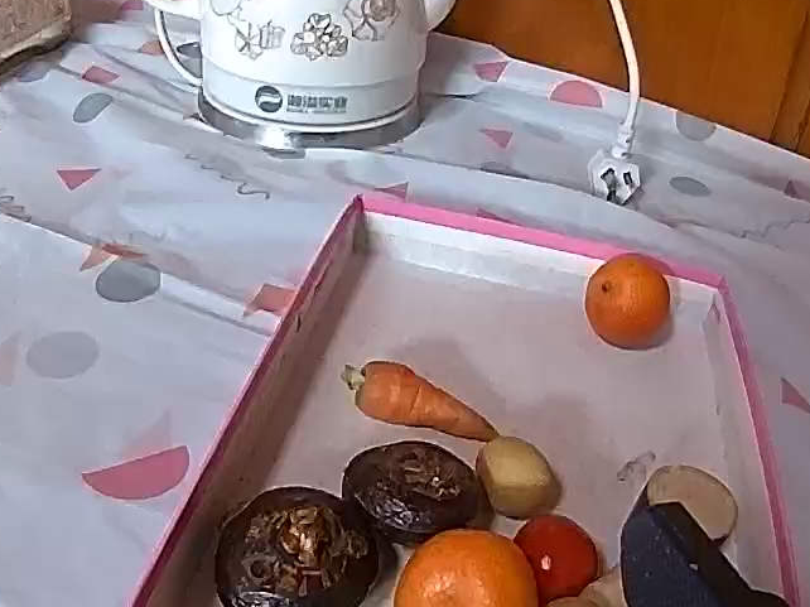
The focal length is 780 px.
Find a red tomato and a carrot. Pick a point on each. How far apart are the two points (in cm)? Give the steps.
Red tomato: pixel (558, 553), depth ~ 20.8 cm
Carrot: pixel (418, 399), depth ~ 27.3 cm
Difference across the image ~ 5.0 cm
Depth difference = 27.3 - 20.8 = 6.5 cm
Straight-line distance = sqrt(difference across the image**2 + depth difference**2) = sqrt(5.0**2 + 6.5**2) = 8.2 cm
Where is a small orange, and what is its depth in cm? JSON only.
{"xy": [626, 298], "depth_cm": 31.0}
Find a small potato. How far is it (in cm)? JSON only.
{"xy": [515, 477], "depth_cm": 23.5}
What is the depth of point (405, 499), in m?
0.220
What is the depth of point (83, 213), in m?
0.403
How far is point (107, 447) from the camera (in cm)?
26.8
